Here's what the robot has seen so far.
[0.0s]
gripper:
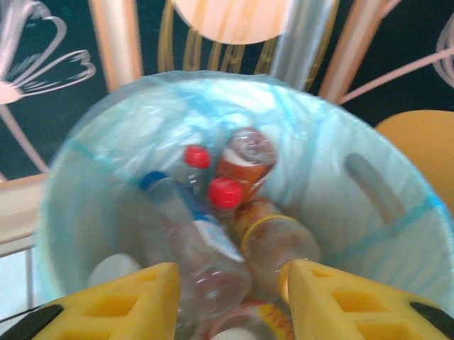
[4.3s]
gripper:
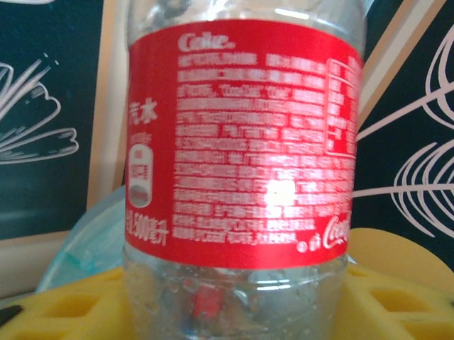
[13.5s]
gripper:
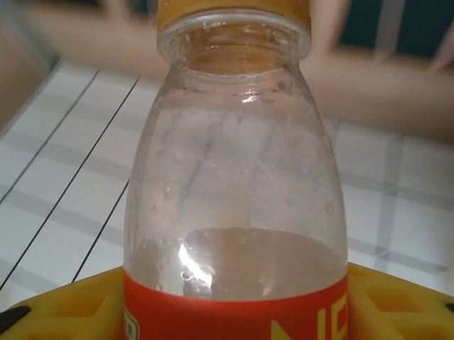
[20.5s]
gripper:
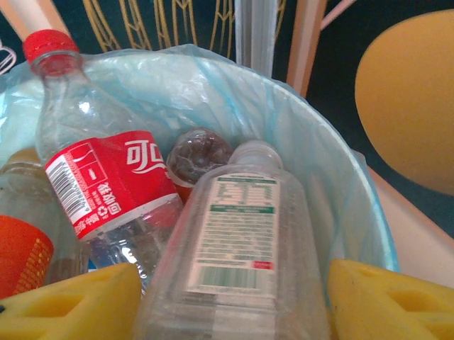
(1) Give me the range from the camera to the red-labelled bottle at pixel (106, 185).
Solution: 14.0 centimeters
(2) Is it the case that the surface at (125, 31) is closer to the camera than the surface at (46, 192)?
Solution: No
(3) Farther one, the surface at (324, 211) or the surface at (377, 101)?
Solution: The surface at (377, 101)
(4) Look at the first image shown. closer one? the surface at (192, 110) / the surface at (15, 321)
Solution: The surface at (192, 110)
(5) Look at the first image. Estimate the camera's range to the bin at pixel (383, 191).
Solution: 23.9 centimeters
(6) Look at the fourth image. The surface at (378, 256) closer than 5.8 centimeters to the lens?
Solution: No
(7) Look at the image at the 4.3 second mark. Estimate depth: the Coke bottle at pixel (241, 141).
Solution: 5.8 centimeters
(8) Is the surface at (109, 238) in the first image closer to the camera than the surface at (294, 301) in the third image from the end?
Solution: No
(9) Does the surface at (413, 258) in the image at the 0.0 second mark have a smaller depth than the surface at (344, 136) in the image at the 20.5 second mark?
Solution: Yes
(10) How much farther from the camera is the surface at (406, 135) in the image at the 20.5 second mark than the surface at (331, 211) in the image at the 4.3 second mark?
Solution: 23.0 centimeters
